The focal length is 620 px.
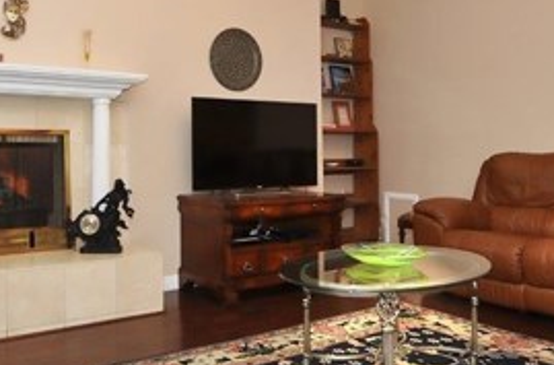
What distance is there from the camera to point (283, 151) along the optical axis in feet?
15.6

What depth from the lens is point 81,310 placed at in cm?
361

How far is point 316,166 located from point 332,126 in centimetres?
105

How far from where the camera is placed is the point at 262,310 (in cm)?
400

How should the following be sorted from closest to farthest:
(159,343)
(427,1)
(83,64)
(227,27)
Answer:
1. (159,343)
2. (83,64)
3. (227,27)
4. (427,1)

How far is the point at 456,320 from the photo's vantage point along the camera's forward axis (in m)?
3.74

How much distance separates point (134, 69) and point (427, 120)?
9.18ft

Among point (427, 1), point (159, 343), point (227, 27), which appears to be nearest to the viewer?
point (159, 343)

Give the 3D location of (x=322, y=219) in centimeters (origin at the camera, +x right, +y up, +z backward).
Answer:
(33, -26, -468)

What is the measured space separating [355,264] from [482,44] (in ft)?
10.3

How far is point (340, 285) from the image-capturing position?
7.70 feet

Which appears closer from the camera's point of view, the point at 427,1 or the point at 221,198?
the point at 221,198

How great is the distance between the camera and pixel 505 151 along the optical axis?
201 inches

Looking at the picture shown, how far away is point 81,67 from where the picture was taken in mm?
3905

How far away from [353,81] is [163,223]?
266 centimetres

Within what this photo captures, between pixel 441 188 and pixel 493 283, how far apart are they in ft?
5.54

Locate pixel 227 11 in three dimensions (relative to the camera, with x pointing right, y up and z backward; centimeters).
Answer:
(-38, 132, -461)

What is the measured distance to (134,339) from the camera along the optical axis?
134 inches

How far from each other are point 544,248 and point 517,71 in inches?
71.3

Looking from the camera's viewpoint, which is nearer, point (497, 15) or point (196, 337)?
point (196, 337)

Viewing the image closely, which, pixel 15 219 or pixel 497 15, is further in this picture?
pixel 497 15

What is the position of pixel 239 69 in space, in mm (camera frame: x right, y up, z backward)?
(-293, 885, -4700)

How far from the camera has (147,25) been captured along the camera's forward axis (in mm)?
4189
